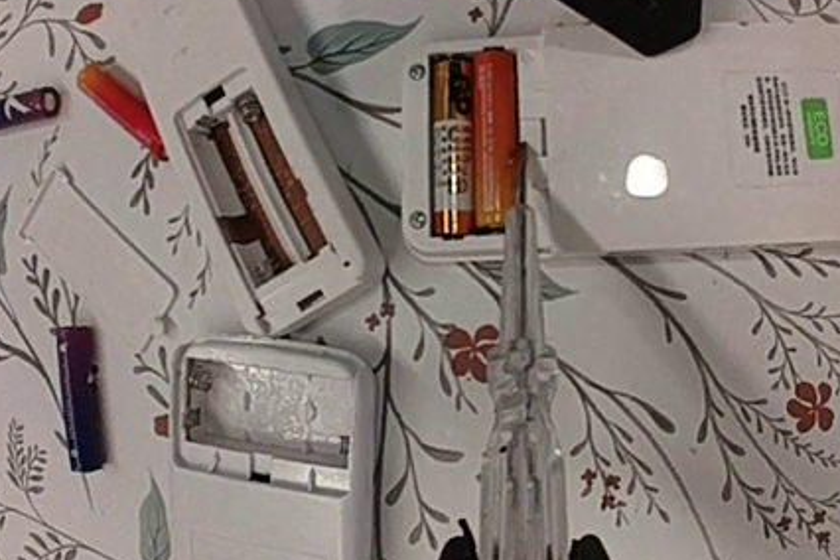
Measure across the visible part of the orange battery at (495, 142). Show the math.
Real size ≈ 4.4 cm
Opposite edges: (495, 50), (495, 229)
Size in the image = 229 - 50 = 179 px
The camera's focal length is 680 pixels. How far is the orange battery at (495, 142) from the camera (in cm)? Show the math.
Depth = focal length × real size / size in the image = 680 × 4.4 / 179 = 16.7 cm
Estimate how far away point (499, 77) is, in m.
0.16
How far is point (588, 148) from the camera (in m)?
0.16
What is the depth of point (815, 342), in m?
0.16
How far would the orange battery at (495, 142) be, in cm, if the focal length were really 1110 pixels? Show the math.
Depth = focal length × real size / size in the image = 1110 × 4.4 / 179 = 27.3 cm
